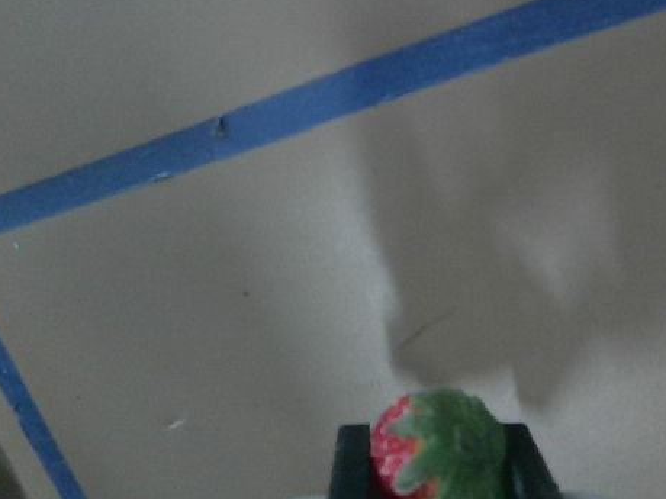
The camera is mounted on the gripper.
How far are the gripper fingertips from the strawberry, in cm? Number only.
=> 3.5
